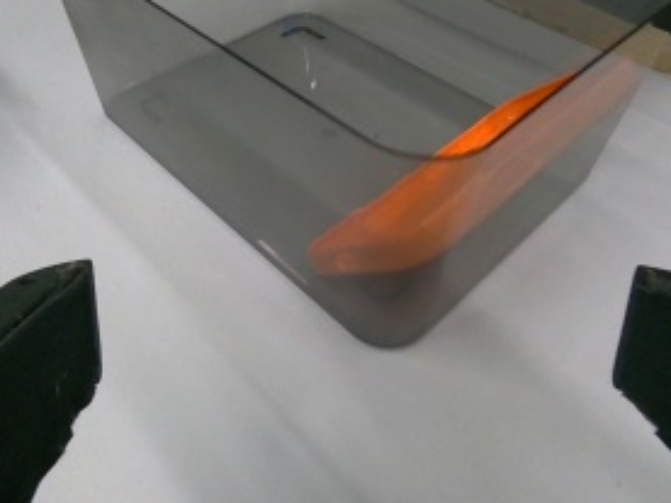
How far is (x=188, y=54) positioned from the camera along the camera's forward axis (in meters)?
0.176

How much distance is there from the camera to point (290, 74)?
1.054 ft

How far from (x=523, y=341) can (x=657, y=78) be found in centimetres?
21.6

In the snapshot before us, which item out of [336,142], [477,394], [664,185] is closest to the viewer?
[336,142]

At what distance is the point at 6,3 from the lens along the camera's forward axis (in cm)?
37.4

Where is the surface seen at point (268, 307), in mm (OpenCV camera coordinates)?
(-28, 23, 217)

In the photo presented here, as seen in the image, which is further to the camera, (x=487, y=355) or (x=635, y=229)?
(x=635, y=229)

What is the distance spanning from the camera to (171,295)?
21.9 centimetres

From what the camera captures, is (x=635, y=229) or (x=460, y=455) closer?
(x=460, y=455)

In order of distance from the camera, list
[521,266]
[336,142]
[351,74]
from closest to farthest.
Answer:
[336,142] → [521,266] → [351,74]

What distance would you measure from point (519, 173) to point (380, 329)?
74 mm

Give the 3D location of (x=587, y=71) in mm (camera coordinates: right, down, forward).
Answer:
(74, -53, 158)

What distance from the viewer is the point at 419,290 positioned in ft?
0.591

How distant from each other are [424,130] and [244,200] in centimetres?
12.0

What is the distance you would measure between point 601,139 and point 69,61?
0.310 meters

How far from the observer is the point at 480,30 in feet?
1.170

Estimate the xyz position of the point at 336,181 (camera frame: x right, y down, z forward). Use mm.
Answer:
(0, -21, 158)

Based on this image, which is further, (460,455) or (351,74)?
(351,74)

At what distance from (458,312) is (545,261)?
0.165 feet

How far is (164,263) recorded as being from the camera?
0.229 metres

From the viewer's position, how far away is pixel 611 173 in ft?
0.894

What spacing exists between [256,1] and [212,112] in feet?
0.612

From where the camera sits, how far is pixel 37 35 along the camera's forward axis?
0.346 m
